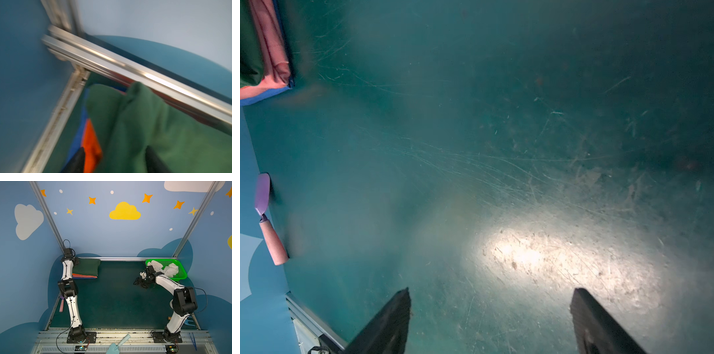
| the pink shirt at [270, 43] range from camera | 30.2cm |
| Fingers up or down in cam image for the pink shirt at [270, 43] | Up |
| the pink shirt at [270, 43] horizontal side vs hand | Left |
